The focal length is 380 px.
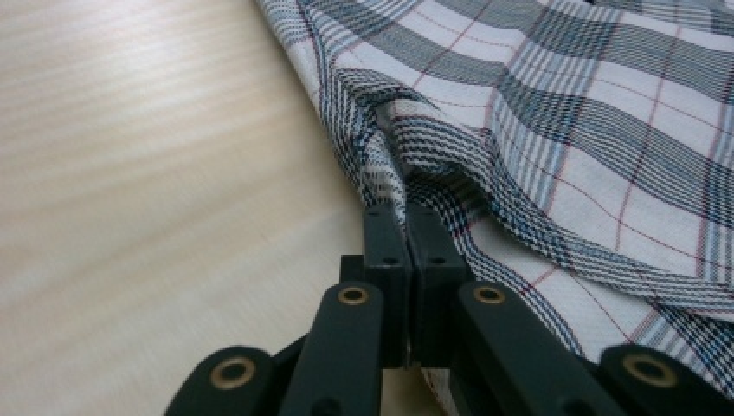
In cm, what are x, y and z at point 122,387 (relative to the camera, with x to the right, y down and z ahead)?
(-6.4, 4.7, 9.7)

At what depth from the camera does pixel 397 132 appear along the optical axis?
119 millimetres

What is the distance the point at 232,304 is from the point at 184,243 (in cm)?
2.7

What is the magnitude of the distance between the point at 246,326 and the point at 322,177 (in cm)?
5.5

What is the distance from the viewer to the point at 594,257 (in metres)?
0.12

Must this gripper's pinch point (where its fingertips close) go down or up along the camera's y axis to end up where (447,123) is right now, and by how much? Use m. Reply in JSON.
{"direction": "up", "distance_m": 0.035}

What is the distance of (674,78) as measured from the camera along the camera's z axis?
0.20 m

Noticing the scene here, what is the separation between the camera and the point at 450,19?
0.661 ft

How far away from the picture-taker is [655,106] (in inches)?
7.46

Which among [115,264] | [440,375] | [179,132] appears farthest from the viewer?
[179,132]

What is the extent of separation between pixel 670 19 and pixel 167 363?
31.4 centimetres

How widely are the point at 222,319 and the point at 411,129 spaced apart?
0.08 meters

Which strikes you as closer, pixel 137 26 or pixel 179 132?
pixel 179 132

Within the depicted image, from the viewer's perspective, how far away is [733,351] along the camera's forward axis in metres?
0.11

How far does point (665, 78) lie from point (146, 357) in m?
0.27

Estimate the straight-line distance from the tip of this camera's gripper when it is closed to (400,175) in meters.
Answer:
0.02

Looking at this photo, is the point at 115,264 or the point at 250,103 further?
the point at 250,103

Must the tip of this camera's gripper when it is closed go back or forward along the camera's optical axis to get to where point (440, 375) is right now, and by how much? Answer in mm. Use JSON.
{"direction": "back", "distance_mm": 29}

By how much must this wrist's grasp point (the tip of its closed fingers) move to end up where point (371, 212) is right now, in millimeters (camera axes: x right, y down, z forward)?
(-8, -7, -15)

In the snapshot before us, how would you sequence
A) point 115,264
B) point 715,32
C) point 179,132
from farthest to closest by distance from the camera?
point 715,32
point 179,132
point 115,264

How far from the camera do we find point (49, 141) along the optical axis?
13.2 cm

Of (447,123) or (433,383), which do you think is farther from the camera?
(447,123)

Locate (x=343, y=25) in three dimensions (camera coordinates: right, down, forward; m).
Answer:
(-0.011, -0.090, 0.183)

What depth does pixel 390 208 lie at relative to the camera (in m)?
0.10

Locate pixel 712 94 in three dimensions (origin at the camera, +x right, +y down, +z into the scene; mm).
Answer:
(185, -61, 199)

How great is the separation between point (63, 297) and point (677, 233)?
213mm

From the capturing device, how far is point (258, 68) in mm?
164
